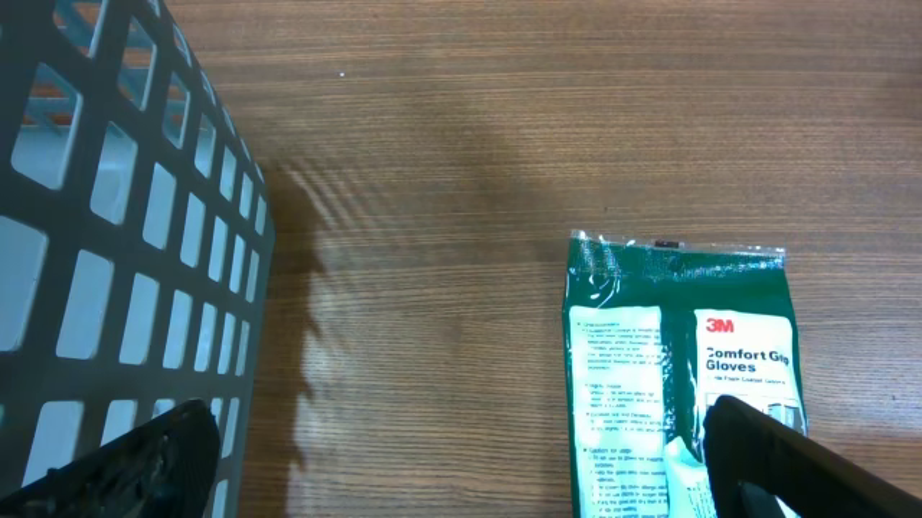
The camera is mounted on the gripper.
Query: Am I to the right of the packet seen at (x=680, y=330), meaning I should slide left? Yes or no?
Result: No.
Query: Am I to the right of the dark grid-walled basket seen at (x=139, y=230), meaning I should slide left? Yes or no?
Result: Yes.
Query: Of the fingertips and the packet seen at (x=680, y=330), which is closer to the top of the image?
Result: The packet seen at (x=680, y=330).
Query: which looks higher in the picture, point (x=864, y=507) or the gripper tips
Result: The gripper tips.
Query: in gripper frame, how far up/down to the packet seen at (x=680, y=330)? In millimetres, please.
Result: 81 mm down.
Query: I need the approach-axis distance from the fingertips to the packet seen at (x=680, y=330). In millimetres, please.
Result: Approximately 151 mm.
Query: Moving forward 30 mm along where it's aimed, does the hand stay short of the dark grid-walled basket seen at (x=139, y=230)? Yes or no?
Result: Yes.
